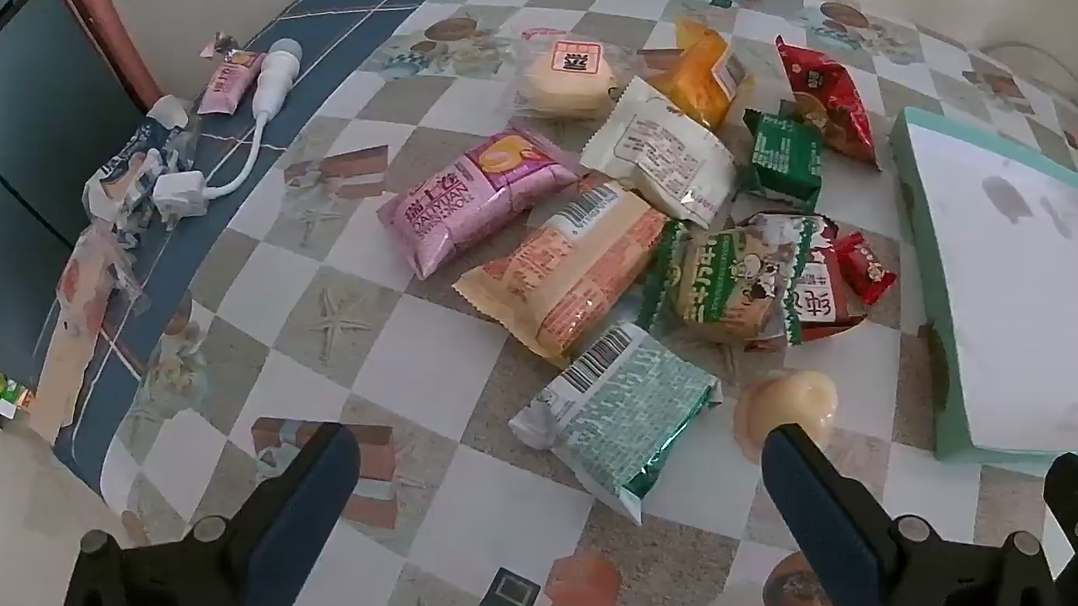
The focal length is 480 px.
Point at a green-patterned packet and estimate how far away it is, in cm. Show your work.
Location: (613, 417)
Opposite edges: (574, 472), (659, 344)
Apparent size = sqrt((659 - 574)**2 + (472 - 344)**2) = 154 px
True size ~ 6.3 cm
Distance = focal length * true size / apparent size = 480 * 6.3 / 154 = 19.6 cm
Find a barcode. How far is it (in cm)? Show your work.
Location: (591, 365)
Opposite edges: (572, 384), (625, 332)
Apparent size = sqrt((625 - 572)**2 + (384 - 332)**2) = 74 px
True size ~ 3.2 cm
Distance = focal length * true size / apparent size = 480 * 3.2 / 74 = 20.8 cm
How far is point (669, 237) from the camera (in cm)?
23.4
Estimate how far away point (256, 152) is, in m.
0.338
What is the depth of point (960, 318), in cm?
20.2
